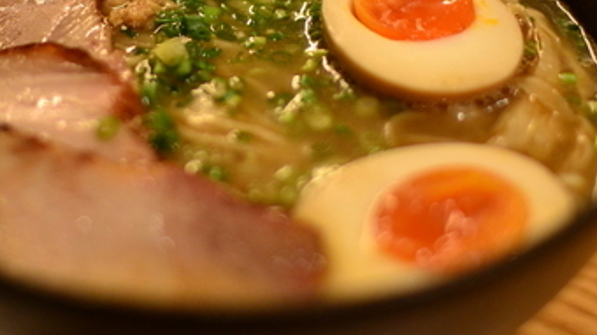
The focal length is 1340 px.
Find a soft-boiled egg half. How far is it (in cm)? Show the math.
Location: (427, 213)
Edge pixels: (297, 216), (568, 192)
Size in pixels = √((568 − 297)² + (216 − 192)²) = 272 px
Physical size ≈ 5.7 cm
Distance = focal length × physical size / size in pixels = 1340 × 5.7 / 272 = 28.1 cm
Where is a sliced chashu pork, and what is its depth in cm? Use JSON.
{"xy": [118, 223], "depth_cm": 27.6}
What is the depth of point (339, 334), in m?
0.223
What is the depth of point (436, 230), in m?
0.277
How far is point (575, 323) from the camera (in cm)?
33.0
